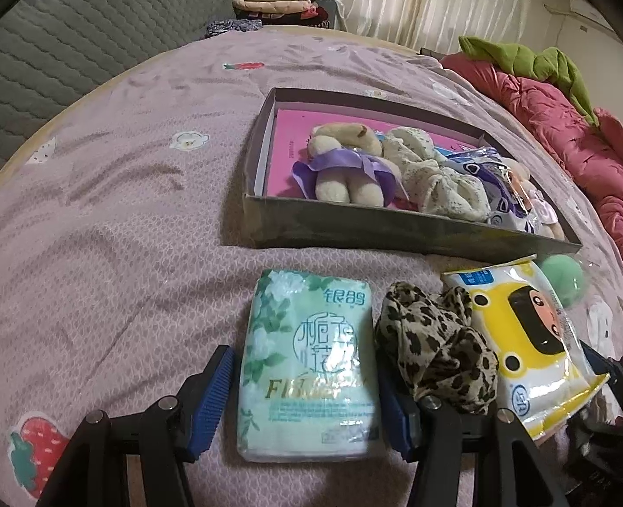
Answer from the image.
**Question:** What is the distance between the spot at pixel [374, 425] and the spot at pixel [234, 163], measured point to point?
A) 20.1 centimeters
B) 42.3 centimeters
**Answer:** A) 20.1 centimeters

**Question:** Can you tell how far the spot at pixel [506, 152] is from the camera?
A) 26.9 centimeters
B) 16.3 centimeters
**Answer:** A) 26.9 centimeters

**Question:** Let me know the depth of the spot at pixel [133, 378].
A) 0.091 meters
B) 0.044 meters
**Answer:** A) 0.091 meters

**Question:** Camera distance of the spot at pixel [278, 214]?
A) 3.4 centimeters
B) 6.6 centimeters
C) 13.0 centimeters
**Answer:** C) 13.0 centimeters

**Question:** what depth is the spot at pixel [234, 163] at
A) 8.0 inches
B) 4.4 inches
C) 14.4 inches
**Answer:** A) 8.0 inches

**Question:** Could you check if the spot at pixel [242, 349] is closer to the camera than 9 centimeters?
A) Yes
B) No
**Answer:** B) No

